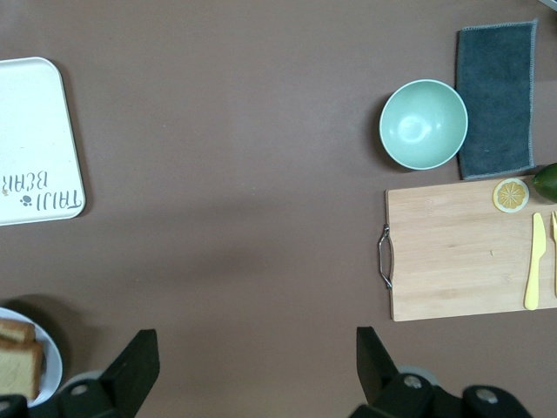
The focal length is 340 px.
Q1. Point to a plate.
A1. column 51, row 370

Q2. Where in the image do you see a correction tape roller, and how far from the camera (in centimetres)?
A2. I can't spot any correction tape roller.

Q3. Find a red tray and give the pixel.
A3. I'd need a view that shows the red tray, and this one doesn't.

